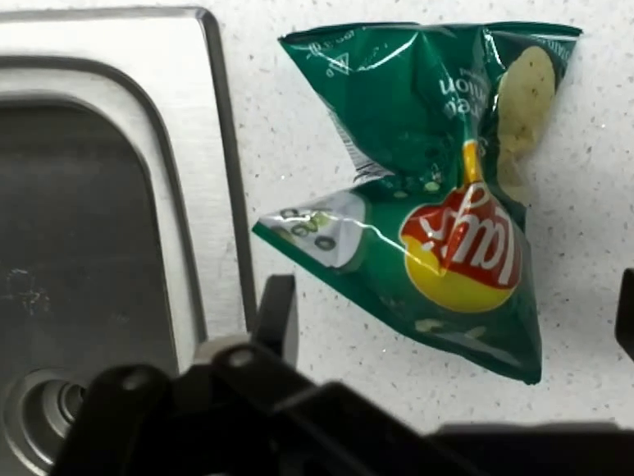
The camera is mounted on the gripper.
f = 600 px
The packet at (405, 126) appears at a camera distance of 8.6in.
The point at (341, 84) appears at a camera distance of 8.6in.
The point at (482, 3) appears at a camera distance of 10.2in.
